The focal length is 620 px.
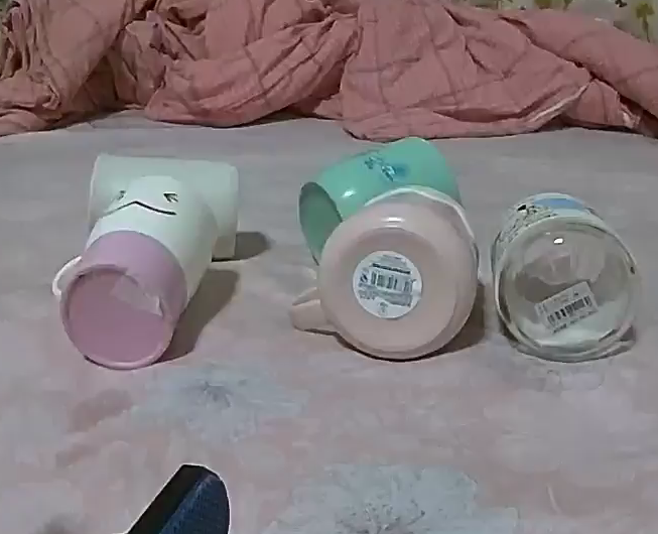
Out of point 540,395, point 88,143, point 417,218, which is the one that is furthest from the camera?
point 88,143

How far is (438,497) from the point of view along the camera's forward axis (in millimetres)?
206

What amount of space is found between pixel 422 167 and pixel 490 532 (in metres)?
0.281

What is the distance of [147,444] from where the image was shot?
0.242m

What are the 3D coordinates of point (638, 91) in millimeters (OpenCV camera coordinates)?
(554, -335, 1006)

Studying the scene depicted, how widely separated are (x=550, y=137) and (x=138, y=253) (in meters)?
0.829

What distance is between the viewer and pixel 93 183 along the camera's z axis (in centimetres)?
42.1

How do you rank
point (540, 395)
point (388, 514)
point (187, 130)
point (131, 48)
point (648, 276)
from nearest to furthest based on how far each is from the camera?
point (388, 514)
point (540, 395)
point (648, 276)
point (187, 130)
point (131, 48)

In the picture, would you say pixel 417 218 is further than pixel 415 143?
No

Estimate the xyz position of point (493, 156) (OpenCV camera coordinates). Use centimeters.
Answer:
(22.0, -15.2, 81.4)

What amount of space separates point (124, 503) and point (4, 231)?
1.349ft

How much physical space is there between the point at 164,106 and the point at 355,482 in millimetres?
997

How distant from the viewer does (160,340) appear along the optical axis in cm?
30.9

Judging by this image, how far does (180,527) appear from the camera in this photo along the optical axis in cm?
9.4

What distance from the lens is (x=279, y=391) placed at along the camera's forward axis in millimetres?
286

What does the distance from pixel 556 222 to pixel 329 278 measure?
0.123 meters

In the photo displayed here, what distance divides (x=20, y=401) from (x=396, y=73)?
2.994ft

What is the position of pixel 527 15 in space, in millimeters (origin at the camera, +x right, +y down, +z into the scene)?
(369, -504, 1110)

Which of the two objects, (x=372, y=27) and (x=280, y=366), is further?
(x=372, y=27)

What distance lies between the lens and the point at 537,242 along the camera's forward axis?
0.313 metres

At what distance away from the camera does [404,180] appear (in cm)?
41.0

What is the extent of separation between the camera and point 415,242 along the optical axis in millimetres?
299

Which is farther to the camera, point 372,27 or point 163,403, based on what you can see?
point 372,27
